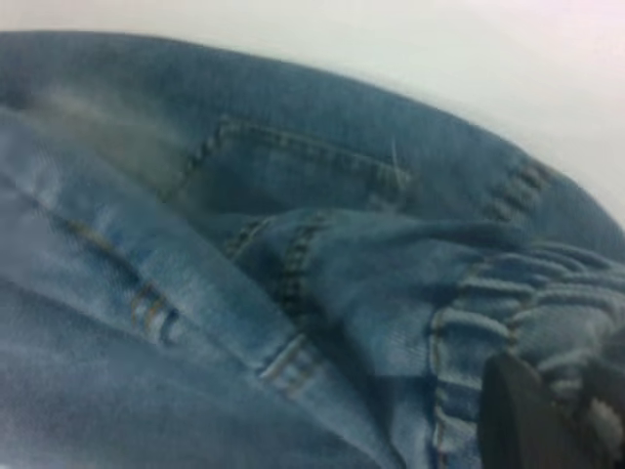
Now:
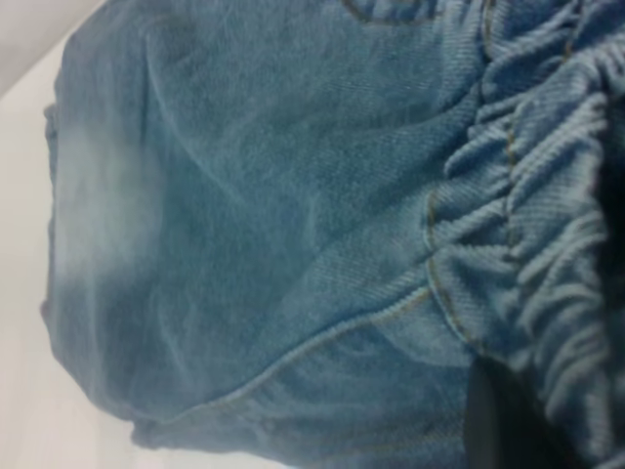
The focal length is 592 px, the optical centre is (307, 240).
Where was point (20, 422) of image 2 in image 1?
out of view
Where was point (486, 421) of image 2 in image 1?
on the gripper
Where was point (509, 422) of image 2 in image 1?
on the gripper
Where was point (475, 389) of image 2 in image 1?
on the gripper
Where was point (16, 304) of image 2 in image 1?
out of view
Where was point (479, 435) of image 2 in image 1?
on the gripper
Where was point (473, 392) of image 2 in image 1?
on the gripper
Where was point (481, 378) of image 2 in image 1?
on the gripper
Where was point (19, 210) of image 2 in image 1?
out of view
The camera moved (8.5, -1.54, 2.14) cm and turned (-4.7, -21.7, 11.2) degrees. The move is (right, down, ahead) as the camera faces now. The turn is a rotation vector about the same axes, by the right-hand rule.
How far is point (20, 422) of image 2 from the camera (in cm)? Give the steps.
Match in image 1: out of view, so can't triangulate
Estimated depth ≈ 62.4 cm
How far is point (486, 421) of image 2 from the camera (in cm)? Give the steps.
Match in image 1: it moves with the camera, so can't triangulate
Estimated depth ≈ 10.0 cm
